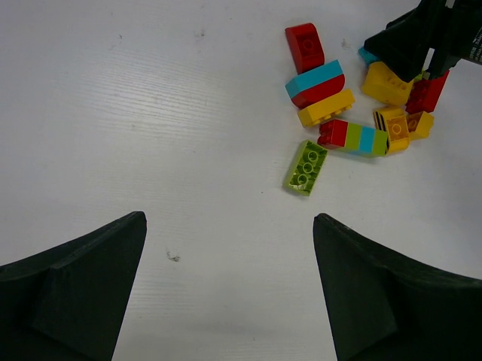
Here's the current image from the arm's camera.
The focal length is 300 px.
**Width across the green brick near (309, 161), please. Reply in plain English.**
Width-wise, the green brick near (309, 161) comes in at 3.6 cm.

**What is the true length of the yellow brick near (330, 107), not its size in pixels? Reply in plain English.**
Along its longest axis, the yellow brick near (330, 107) measures 7.0 cm.

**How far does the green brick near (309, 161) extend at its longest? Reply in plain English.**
A ruler laid along the green brick near (309, 161) would read about 6.5 cm.

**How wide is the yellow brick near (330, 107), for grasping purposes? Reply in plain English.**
The real-world width of the yellow brick near (330, 107) is close to 2.3 cm.

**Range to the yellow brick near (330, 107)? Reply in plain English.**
The distance between the lens and the yellow brick near (330, 107) is 35.3 cm.

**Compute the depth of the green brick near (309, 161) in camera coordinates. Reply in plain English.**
From the look of it, the green brick near (309, 161) is 36.2 cm from the camera.

